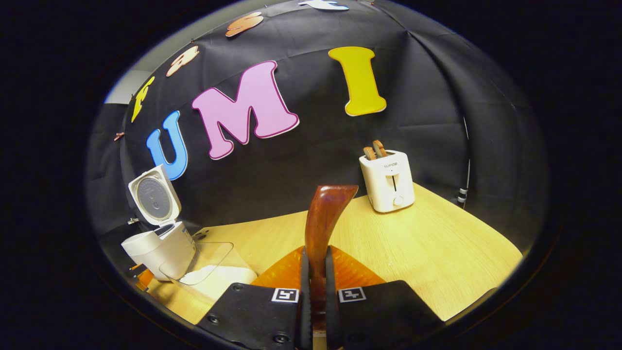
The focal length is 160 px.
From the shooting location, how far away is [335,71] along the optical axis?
38.2cm

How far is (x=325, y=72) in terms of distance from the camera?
38.4cm

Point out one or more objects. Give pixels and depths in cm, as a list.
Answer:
- wooden spoon (324,218): 9.8 cm

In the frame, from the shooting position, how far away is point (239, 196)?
56.4 cm

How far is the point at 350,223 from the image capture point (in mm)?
417

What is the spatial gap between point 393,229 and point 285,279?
1.032ft

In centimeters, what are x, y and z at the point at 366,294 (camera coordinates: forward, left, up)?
(5.4, -2.6, -6.5)

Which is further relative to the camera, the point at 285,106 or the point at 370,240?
the point at 285,106

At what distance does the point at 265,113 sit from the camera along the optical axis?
0.43 m

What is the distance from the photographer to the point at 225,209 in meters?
0.59

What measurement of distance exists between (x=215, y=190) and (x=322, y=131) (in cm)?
48.9

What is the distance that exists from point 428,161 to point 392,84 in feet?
1.12

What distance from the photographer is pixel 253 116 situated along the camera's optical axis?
43.6 cm

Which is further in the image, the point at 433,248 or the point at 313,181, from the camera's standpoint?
the point at 313,181

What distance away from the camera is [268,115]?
438 millimetres

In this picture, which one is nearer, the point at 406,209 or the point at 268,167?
the point at 406,209

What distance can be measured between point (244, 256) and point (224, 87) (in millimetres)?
635

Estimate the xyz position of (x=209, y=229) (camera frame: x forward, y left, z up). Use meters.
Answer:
(0.666, 0.564, -0.303)
